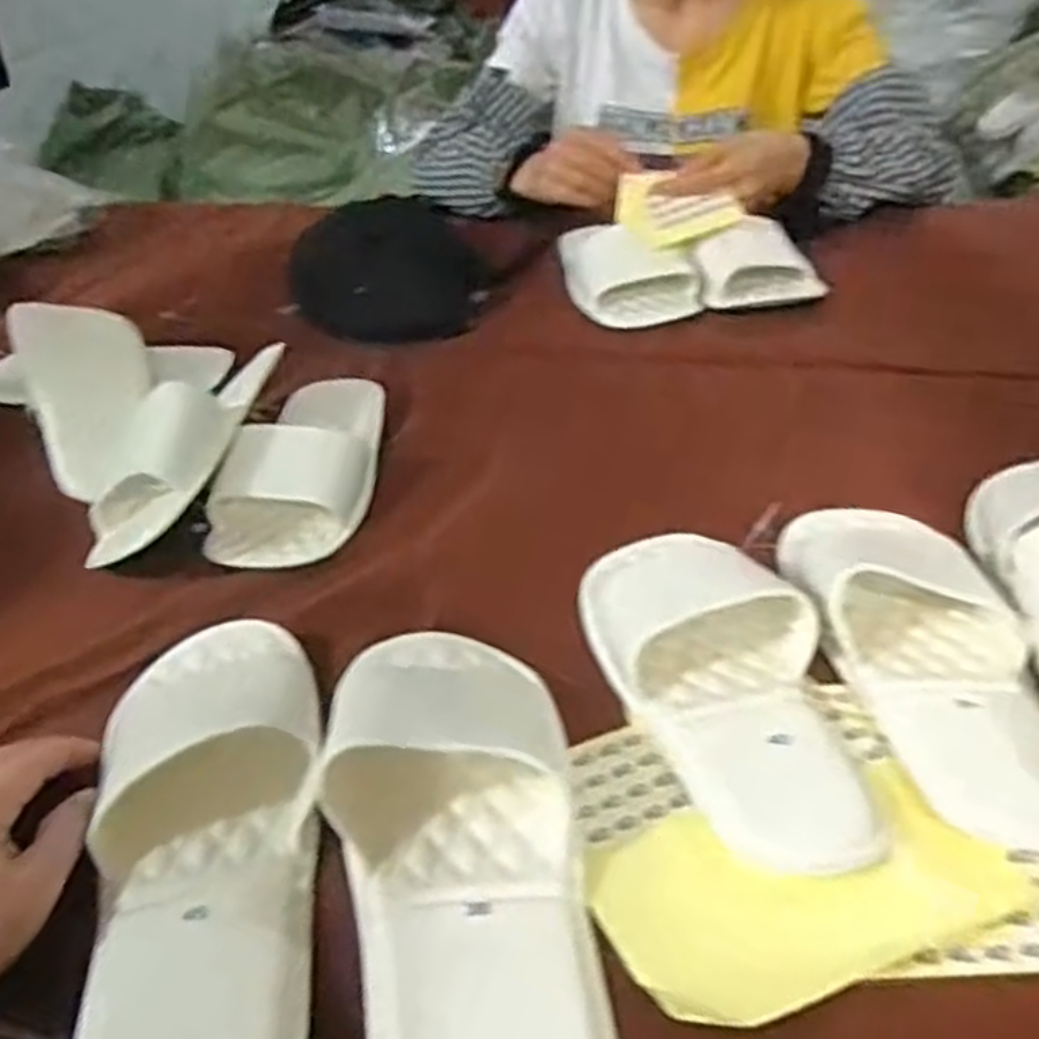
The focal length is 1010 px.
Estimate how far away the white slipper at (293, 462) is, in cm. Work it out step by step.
Edge pixels: (298, 388), (298, 567)
Real span across the line of sight ≈ 12.7 cm
Span in the image = 567 - 388 = 179 px
Distance from the camera = focal length · real span / span in the image = 1010 · 12.7 / 179 = 71.7 cm
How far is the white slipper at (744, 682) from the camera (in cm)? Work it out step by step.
Edge pixels: (675, 532), (790, 875)
Real span across the line of sight ≈ 18.2 cm
Span in the image = √((790 - 675)² + (875 - 532)²) = 362 px
Distance from the camera = focal length · real span / span in the image = 1010 · 18.2 / 362 = 50.8 cm
